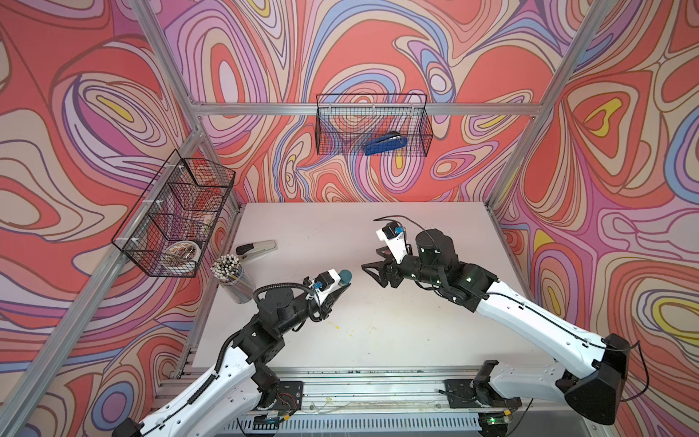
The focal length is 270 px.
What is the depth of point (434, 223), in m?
1.16
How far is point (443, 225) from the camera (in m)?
1.15
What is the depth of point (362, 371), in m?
0.82
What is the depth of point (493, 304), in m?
0.48
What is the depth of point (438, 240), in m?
0.53
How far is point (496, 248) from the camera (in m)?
1.08
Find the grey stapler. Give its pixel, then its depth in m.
(262, 248), 1.049 m
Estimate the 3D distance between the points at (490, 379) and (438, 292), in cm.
29.7
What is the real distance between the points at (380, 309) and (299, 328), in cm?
33.6
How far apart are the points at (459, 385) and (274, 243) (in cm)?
78.9
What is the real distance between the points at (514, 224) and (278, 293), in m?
0.98
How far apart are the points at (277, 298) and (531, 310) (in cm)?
46.9
